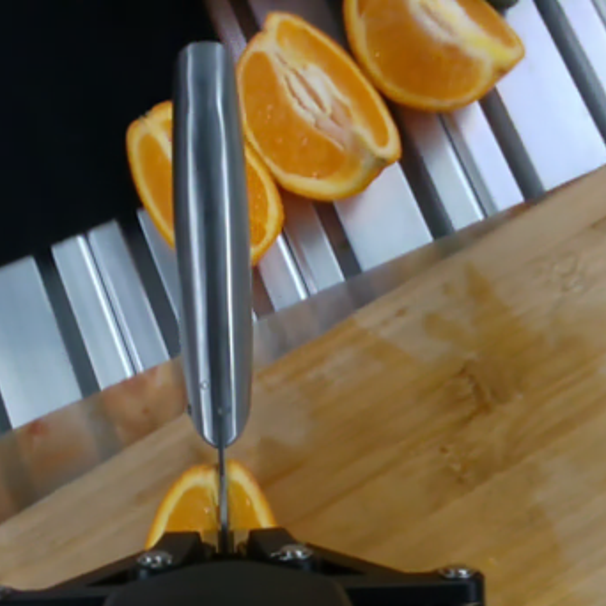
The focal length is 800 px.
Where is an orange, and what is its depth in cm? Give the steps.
Pixel: (321, 133)
Edges: (254, 40), (366, 186)
Apparent span = √((366 − 254)² + (186 − 40)²) = 184 px
Real span ≈ 7.2 cm
Depth = focal length × real span ÷ apparent span = 800 × 7.2 ÷ 184 = 31.3 cm
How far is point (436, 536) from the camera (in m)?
0.30
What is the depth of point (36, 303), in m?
0.34
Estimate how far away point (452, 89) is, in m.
0.31
